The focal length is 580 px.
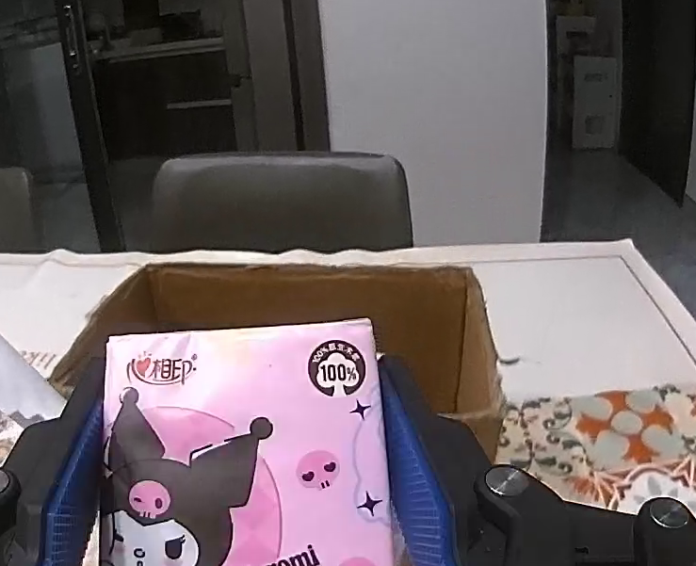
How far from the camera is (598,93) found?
3.18m

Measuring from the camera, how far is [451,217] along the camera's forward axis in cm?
159.3

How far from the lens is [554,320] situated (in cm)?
57.8

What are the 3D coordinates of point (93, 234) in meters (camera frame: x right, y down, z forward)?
(-0.852, -0.156, 1.821)

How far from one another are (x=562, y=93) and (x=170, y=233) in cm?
313.5

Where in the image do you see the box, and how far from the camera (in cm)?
[312, 299], 39.0 cm

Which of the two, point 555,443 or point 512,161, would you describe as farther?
point 512,161

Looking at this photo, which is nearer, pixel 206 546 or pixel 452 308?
pixel 206 546

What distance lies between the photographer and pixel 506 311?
0.60 meters

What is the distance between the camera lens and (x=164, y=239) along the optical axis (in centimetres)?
79.0

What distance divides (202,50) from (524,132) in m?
2.37

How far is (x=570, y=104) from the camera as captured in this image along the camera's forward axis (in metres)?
3.28

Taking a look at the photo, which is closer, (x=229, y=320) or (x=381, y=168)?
(x=229, y=320)

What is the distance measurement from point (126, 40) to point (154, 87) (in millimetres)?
448

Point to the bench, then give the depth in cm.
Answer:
[660, 322], 55.5 cm

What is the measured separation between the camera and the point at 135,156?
345.8cm

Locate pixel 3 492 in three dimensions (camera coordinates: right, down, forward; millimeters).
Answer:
(-47, 32, 69)

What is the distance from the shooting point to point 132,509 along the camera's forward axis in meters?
0.09

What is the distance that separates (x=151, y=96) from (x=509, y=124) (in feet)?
8.47
